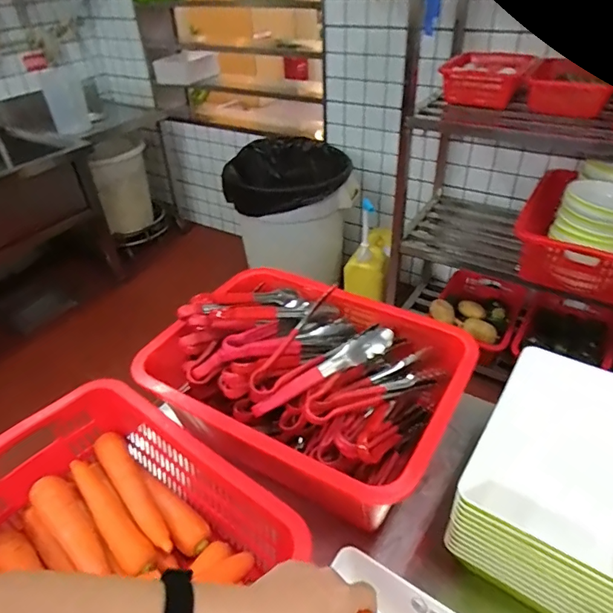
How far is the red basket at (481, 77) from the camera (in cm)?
152.3
